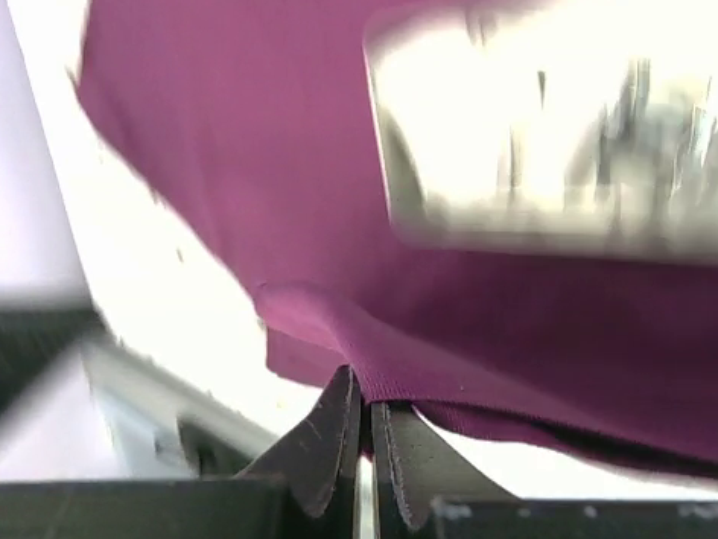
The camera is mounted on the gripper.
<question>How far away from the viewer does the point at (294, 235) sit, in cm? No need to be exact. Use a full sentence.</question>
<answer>The point at (294, 235) sits 39 cm from the camera.</answer>
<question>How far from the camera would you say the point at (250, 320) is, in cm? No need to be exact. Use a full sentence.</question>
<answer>From the viewpoint of this photo, the point at (250, 320) is 46 cm away.</answer>
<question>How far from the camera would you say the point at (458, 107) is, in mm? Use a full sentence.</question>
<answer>The point at (458, 107) appears at a camera distance of 281 mm.</answer>
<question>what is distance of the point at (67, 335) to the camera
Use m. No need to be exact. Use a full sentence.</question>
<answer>Along the camera's viewing axis, the point at (67, 335) is 0.29 m out.</answer>
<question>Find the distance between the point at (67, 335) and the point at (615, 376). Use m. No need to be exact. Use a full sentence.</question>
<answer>The 3D distance between the point at (67, 335) and the point at (615, 376) comes to 0.27 m.</answer>
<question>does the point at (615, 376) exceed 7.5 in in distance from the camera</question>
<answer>Yep</answer>
